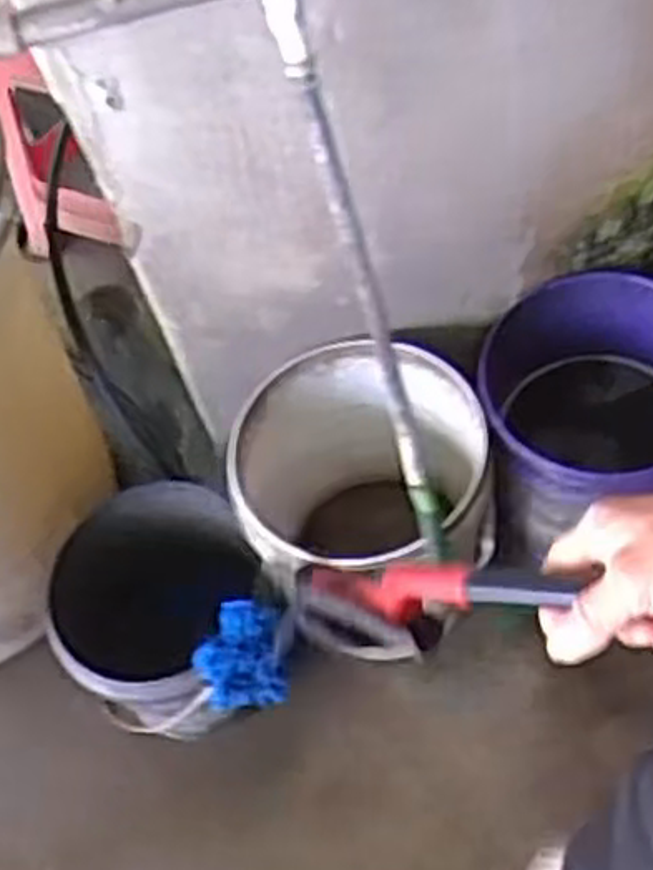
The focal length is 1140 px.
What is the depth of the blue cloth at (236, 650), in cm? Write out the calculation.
Opposite edges: (241, 598), (241, 712)
Actual size ~ 13.1 cm
Size in pixels = 712 - 598 = 114 px
Distance = focal length * actual size / size in pixels = 1140 * 13.1 / 114 = 131.0 cm
